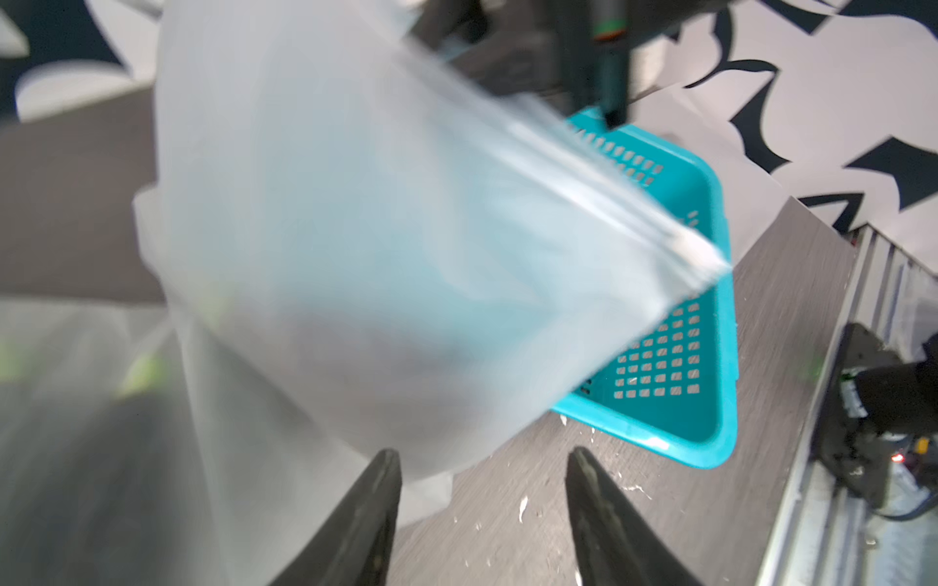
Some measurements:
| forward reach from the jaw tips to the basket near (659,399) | 4.9 inches. |
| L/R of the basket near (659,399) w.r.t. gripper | Right. |
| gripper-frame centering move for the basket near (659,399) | Right 5.5 inches / down 4.0 inches. |
